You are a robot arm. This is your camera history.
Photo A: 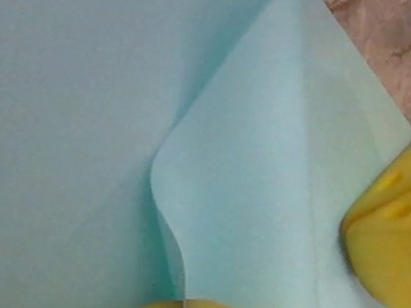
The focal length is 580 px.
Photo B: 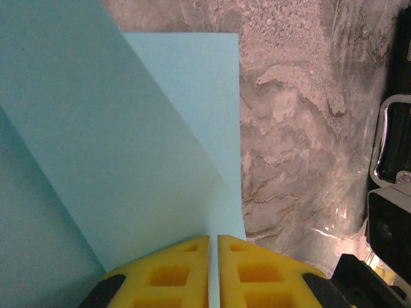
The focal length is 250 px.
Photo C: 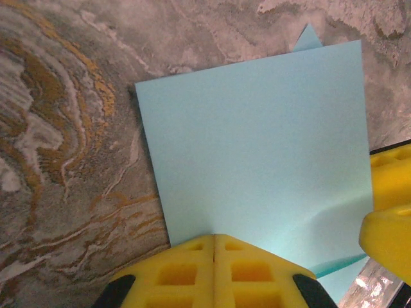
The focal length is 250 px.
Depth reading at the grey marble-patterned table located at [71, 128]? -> 0.059 m
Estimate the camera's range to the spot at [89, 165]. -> 0.063 m
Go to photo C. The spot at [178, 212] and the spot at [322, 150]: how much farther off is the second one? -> 0.028 m
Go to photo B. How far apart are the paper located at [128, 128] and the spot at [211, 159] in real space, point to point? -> 0.034 m
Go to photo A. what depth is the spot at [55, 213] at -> 0.088 m
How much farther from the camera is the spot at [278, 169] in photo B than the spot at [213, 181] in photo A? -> 0.028 m
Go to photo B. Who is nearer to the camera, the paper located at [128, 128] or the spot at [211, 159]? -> the paper located at [128, 128]
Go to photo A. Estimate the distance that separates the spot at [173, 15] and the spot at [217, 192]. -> 0.032 m
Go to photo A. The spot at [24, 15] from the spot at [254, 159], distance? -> 0.048 m
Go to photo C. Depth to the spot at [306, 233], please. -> 0.116 m
